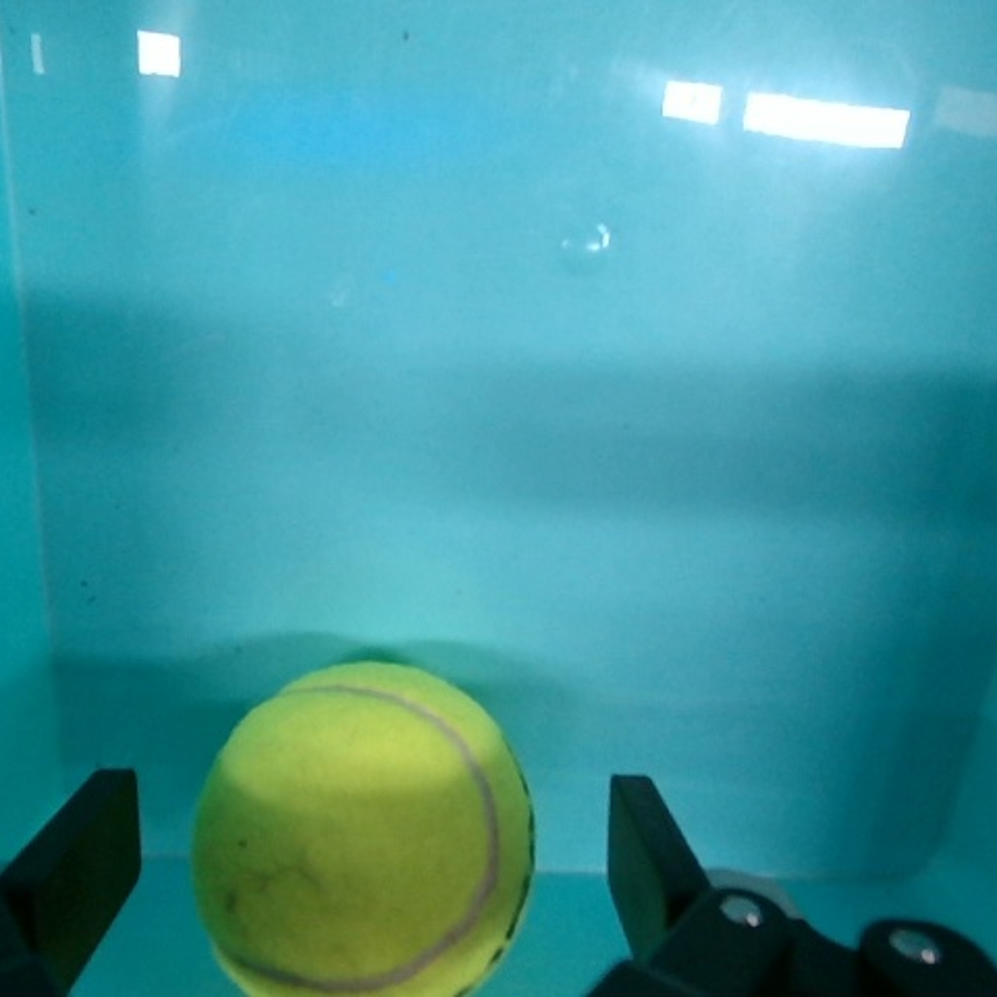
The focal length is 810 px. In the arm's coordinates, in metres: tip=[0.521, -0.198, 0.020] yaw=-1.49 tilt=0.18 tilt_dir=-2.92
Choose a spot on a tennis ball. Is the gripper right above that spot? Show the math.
Tennis ball: pixel (366, 827)
Going straight down, the gripper lands at: (380, 794)
Error right in the picture ~ -0.001 m
Error up in the picture ~ 0.011 m, after correcting for the viewing angle (in raw pixels, the point is below the landing spot)
Picture right, in the arm's axes = (cos(yaw), sin(yaw)) = (cos(-1.49), sin(-1.49)) = (0.081, -0.997)
Picture up, in the arm's axes = (-sin(yaw), cos(yaw)) = (0.997, 0.081)
Move = error right * picture right + error up * picture up = -0.001 * (0.081, -0.997) + 0.011 * (0.997, 0.081) = (0.011, 0.002) m
New position = tip + move = (0.521, -0.198) + (0.011, 0.002) = (0.532, -0.196) m
Distance to move = sqrt(0.011**2 + 0.002**2) = 0.011 m
Lined up (within 0.02 m)? 0.011 < 0.02, so yes
